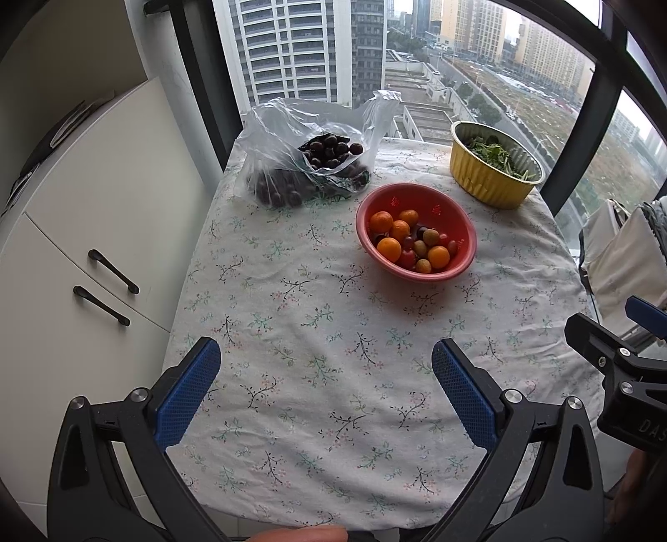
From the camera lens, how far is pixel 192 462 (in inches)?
9.85

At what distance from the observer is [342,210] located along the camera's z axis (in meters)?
0.472

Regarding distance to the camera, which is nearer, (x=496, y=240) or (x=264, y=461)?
(x=264, y=461)

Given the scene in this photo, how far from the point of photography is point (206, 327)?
1.183 ft

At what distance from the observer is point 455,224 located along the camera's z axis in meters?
0.398

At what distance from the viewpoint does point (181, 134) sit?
1.576 feet

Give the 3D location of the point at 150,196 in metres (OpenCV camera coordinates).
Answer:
(-0.348, -0.141, 0.412)

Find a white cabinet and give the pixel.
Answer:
(84, 234)

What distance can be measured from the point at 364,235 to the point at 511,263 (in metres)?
0.296

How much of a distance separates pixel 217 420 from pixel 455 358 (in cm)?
33.2

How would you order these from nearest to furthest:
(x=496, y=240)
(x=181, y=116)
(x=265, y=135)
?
(x=265, y=135), (x=496, y=240), (x=181, y=116)

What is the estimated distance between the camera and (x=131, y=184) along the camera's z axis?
35.4 centimetres

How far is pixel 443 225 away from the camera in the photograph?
0.421 m

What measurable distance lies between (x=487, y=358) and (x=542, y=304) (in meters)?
0.173

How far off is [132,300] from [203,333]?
0.561 feet

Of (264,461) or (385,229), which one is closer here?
(264,461)

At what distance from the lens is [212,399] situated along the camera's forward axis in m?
0.304

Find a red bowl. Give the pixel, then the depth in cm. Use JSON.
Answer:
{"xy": [461, 217], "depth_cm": 38.4}

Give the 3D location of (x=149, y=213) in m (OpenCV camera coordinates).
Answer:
(-0.349, -0.106, 0.416)
